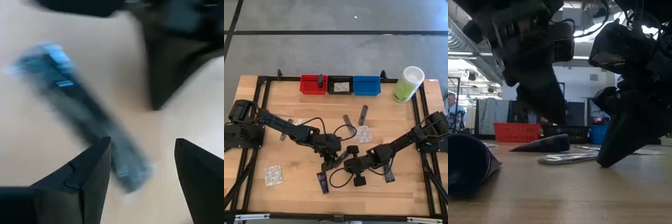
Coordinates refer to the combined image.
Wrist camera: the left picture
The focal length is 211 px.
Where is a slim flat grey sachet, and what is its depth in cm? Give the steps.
Location: (84, 118)
Endpoints: (28, 50), (148, 177)
Size in pixels = √((148 - 28)² + (177 - 50)²) = 175 px
Actual size ≈ 12.9 cm
Distance = focal length × actual size / size in pixels = 211 × 12.9 / 175 = 15.6 cm
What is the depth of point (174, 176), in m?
0.168
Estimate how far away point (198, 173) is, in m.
0.080
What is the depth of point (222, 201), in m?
0.064
